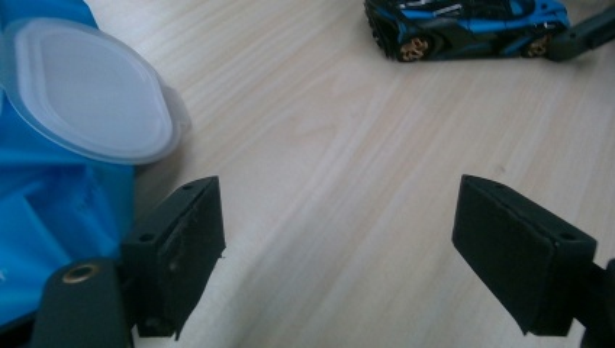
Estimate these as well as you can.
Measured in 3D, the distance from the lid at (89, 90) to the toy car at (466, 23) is 20.8 cm.
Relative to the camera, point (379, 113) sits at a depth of 18.6 cm.
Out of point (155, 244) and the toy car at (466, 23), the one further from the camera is the toy car at (466, 23).
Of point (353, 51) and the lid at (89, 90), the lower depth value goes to the lid at (89, 90).
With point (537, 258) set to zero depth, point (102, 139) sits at 5.9 cm.
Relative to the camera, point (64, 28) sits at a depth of 14.9 cm.
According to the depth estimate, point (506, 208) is 7.6 cm from the camera.
